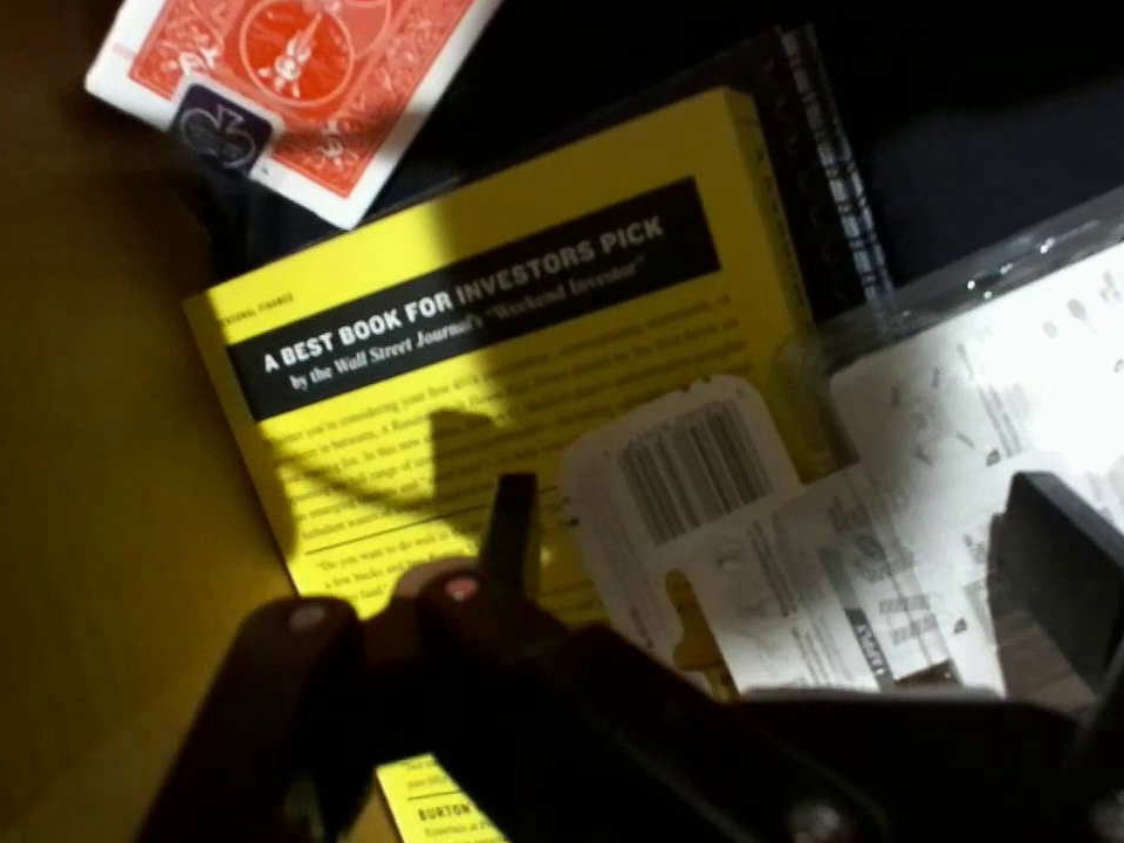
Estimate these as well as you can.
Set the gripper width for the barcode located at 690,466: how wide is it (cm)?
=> 2.9 centimetres
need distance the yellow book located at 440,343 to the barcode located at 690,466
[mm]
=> 63 millimetres
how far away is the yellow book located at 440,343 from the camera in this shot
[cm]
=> 19.5 centimetres
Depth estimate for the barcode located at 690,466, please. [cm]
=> 18.6 centimetres
